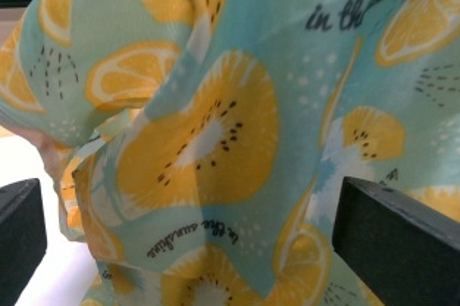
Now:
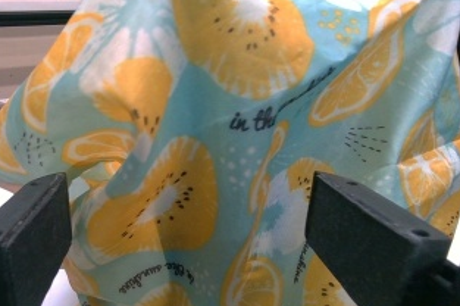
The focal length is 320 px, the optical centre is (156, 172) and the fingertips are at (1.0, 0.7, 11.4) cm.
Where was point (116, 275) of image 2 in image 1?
[145, 236]
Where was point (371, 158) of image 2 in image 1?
[450, 101]
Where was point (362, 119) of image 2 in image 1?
[435, 59]
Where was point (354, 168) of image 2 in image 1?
[427, 115]
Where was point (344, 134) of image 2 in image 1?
[414, 78]
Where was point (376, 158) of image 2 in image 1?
[459, 100]
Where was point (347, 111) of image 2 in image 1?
[418, 50]
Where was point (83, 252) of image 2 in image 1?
[110, 201]
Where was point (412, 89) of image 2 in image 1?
out of view
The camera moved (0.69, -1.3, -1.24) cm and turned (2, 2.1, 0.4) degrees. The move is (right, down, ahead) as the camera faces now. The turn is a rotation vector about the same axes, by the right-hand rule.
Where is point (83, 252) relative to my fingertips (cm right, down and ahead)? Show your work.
In image 1: (110, 201)
Lens distortion: small
Corrected for the turn = (110, 201) rotated by (-2, -2.1, -0.4) degrees = (98, 213)
Disparity in y = 213 − 252 = -39 px
Pixels from centre = 213 − 172 = 41 px
Depth = (focal length × move down − pixels from centre × move ahead) / disparity = (320 × (-1.3) − 41 × (-1.24)) / (-39) = (-416 − (-50.84)) / (-39) = -365.16 / (-39) = 9.4 cm
Right of the camera = (x − centre x) × depth / focal length = (83 − 156) × 9.4 / 320 = -2.1 cm
Down from the camera = (y − centre y) × depth / focal length = (252 − 172) × 9.4 / 320 = 2.4 cm
From the fingertips = (right, down, depth) − fingertips = (-2.1, 2.4, 9.4) − (1.0, 0.7, 11.4) = (-3.1, 1.7, -2.0) cm
Between the fingers? maybe
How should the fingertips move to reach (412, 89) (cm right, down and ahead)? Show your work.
In image 1: out of view, so can't triangulate
Estimated depth ≈ 12.4 cm
Right of the camera = (x − centre x) × depth / focal length = (412 − 156) × 12.4 / 320 = 9.9 cm
Down from the camera = (y − centre y) × depth / focal length = (89 − 172) × 12.4 / 320 = -3.2 cm
From the fingertips = (right, down, depth) − fingertips = (9.9, -3.2, 12.4) − (1.0, 0.7, 11.4) = (8.9, -3.9, 1.0) cm
Between the fingers? no
